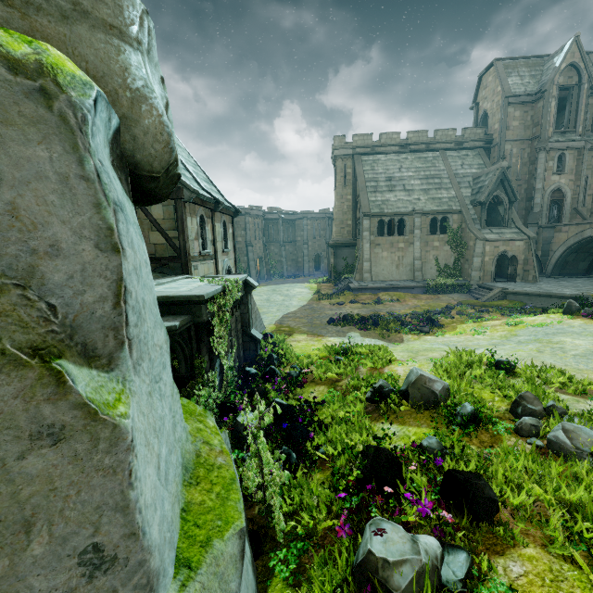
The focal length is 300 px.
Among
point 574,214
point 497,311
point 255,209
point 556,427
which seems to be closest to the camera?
point 556,427

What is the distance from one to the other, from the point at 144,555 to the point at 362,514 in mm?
3039

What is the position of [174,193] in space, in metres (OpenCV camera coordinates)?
(-5.20, -4.41, 12.65)

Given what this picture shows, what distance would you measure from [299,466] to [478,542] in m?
3.21

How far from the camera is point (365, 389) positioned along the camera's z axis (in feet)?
26.6

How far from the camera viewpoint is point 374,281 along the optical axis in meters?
29.6

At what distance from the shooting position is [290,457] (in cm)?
604

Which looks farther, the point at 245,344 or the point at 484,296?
the point at 484,296

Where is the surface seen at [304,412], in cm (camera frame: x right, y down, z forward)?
(20, 297, 757)

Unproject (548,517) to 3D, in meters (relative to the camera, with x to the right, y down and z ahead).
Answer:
(3.43, 3.02, 4.05)

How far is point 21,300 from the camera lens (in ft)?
6.64

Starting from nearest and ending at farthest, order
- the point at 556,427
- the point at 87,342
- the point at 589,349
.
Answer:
the point at 87,342
the point at 556,427
the point at 589,349

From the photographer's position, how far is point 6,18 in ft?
8.20

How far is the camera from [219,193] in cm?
2062

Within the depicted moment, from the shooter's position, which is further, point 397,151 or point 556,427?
point 397,151

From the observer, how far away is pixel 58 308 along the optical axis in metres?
2.20

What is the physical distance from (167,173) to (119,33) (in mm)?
1483

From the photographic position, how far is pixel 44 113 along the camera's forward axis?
2244 mm

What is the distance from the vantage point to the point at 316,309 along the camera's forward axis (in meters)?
23.2

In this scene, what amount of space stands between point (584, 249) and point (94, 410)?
37306mm

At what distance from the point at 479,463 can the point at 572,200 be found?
122 feet

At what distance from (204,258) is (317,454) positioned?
39.4ft

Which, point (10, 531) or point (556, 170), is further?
point (556, 170)
